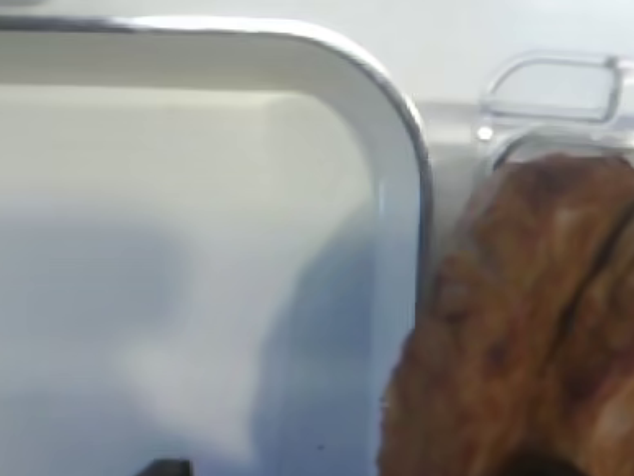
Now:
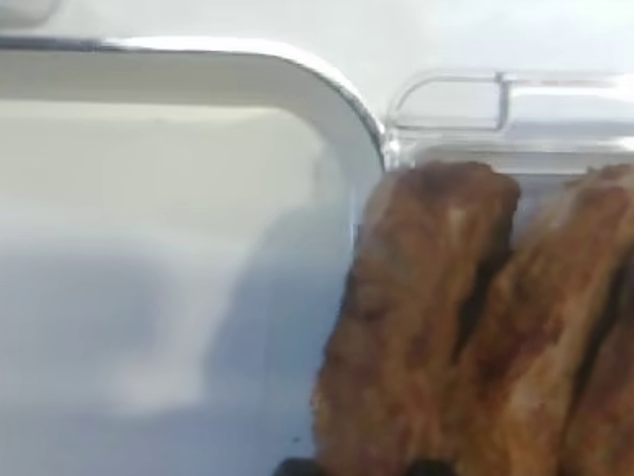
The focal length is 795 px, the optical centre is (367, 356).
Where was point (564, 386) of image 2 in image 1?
out of view
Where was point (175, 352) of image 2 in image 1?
[200, 352]
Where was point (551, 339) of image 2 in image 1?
out of view
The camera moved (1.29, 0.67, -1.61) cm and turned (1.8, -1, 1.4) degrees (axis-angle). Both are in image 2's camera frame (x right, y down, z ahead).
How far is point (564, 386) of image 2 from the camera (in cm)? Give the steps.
Same point in image 1: out of view, so can't triangulate
Depth by eye ≈ 13.9 cm
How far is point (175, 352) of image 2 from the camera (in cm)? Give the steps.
Same point in image 1: (200, 352)
Lens distortion: small
Corrected for the turn = (200, 352) rotated by (-1.8, 1, -1.4) degrees = (215, 381)
Parallax in x = 215 − 175 = 40 px
Pixels from centre = 215 − 367 = -152 px
Depth = (focal length × move right − pixels from centre × move ahead) ÷ parallax = (795 × 1.29 − (-152) × (-1.61)) ÷ 40 = (1025.55 − 244.72) ÷ 40 = 780.83 ÷ 40 = 19.5 cm
